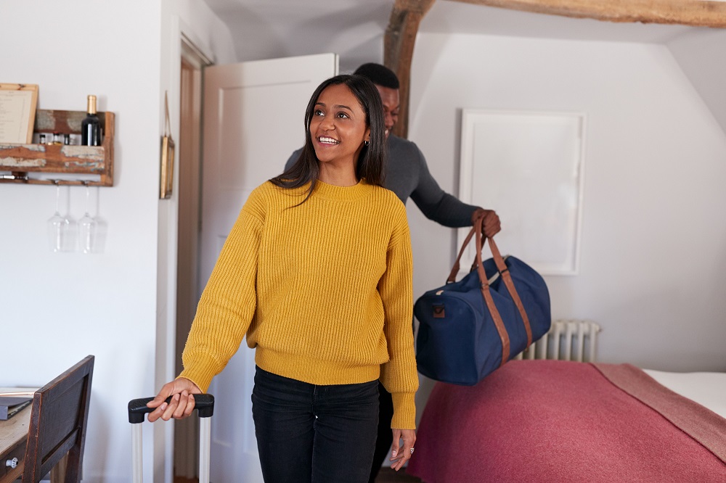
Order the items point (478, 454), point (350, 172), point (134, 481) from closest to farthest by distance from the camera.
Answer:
point (134, 481)
point (350, 172)
point (478, 454)

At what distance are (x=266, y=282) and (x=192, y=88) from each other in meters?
1.72

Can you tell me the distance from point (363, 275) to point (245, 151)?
1413 millimetres

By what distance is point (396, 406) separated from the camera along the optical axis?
148 cm

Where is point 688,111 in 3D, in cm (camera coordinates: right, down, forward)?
(169, -68, 311)

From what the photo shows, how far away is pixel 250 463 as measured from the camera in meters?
2.53

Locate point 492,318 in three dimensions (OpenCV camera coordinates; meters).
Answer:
(0.41, 0.24, 1.88)

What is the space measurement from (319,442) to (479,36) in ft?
7.75

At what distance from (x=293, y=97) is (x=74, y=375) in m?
1.41

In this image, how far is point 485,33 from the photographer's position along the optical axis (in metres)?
3.02

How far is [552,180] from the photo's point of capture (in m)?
3.06

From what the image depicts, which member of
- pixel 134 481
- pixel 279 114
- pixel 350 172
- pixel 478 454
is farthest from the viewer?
pixel 279 114

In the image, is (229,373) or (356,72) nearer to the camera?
(356,72)

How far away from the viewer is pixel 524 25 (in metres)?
2.83

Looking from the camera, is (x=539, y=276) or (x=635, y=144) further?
(x=635, y=144)

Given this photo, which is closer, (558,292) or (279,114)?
(279,114)

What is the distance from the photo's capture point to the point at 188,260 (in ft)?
9.30

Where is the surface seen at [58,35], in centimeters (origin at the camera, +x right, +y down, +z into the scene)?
(-101, -69, 198)

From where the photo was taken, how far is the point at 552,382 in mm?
2275

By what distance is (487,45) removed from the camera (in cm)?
304

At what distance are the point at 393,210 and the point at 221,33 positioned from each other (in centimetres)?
188

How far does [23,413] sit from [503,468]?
135cm

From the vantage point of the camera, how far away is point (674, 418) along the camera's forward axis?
1.91 metres
